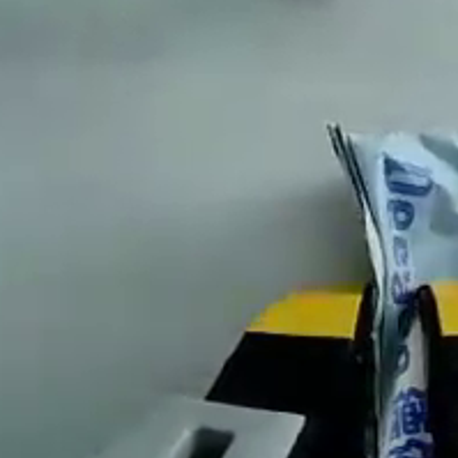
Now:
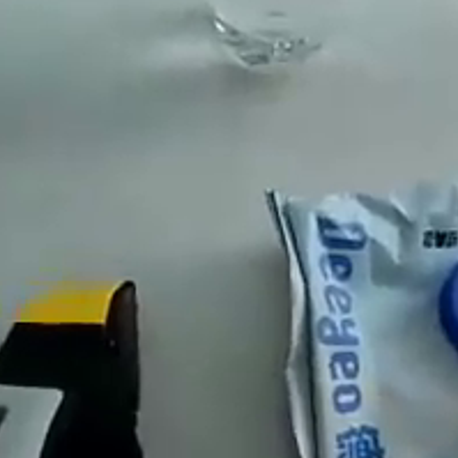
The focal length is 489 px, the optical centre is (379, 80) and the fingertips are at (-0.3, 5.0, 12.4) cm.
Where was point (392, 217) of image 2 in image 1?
[457, 162]
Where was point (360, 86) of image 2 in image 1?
[411, 7]
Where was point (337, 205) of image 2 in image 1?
[402, 146]
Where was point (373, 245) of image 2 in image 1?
[439, 192]
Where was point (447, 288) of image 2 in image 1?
out of view
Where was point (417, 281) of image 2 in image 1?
out of view
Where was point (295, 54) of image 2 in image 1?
out of view
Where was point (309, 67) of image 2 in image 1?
out of view
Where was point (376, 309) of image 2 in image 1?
[435, 261]
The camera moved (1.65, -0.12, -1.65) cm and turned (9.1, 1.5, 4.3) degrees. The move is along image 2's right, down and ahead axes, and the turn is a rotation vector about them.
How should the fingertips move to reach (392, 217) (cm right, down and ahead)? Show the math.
Match in image 1: (457, 162)
Lens distortion: small
Without the rotation = (457, 162) rotated by (-9.1, -1.5, -4.3) degrees = (456, 238)
Disparity in x = 456 - 392 = 64 px
Pixels from centre = 456 - 379 = 77 px
Depth = (focal length × move right - pixels from centre × move ahead) / disparity = (489 × 1.65 - 77 × (-1.65)) / 64 = (806.85 - (-127.05)) / 64 = 933.9 / 64 = 14.6 cm
Right of the camera = (x - centre x) × depth / focal length = (392 - 379) × 14.6 / 489 = 0.4 cm
Down from the camera = (y - centre y) × depth / focal length = (217 - 80) × 14.6 / 489 = 4.1 cm
From the fingertips = (right, down, depth) - fingertips = (0.4, 4.1, 14.6) - (-0.3, 5.0, 12.4) = (0.7, -0.9, 2.2) cm
If I closed now, would that point be between the fingertips? no
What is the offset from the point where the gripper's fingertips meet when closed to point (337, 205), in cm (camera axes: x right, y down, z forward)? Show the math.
Match in image 1: (402, 146)
Lens distortion: small
Without the rotation = (402, 146) rotated by (-9.1, -1.5, -4.3) degrees = (398, 226)
Disparity in x = 398 - 337 = 61 px
Pixels from centre = 398 - 379 = 19 px
Depth = (focal length × move right - pixels from centre × move ahead) / disparity = (489 × 1.65 - 19 × (-1.65)) / 61 = (806.85 - (-31.35)) / 61 = 838.2 / 61 = 13.7 cm
Right of the camera = (x - centre x) × depth / focal length = (337 - 379) × 13.7 / 489 = -1.2 cm
Down from the camera = (y - centre y) × depth / focal length = (205 - 80) × 13.7 / 489 = 3.5 cm
From the fingertips = (right, down, depth) - fingertips = (-1.2, 3.5, 13.7) - (-0.3, 5.0, 12.4) = (-0.9, -1.5, 1.3) cm
If I closed now, would that point be between the fingertips? maybe
